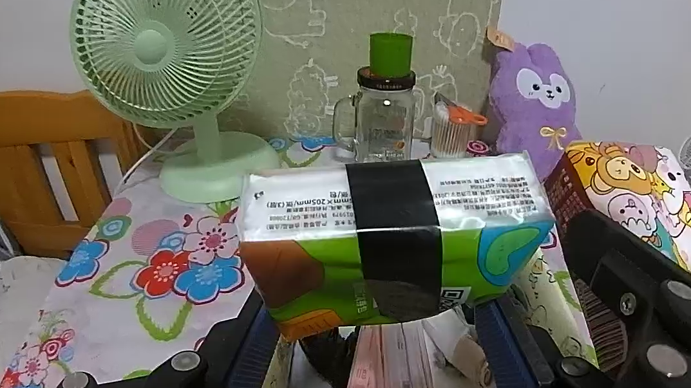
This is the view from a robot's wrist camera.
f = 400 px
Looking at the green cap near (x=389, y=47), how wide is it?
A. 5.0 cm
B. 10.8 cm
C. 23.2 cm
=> A. 5.0 cm
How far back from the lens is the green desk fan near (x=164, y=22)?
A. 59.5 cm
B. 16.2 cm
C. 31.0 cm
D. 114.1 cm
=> C. 31.0 cm
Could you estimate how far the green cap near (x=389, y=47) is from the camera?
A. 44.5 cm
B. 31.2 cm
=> A. 44.5 cm
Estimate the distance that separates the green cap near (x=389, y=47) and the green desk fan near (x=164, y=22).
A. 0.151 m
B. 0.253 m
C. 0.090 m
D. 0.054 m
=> B. 0.253 m
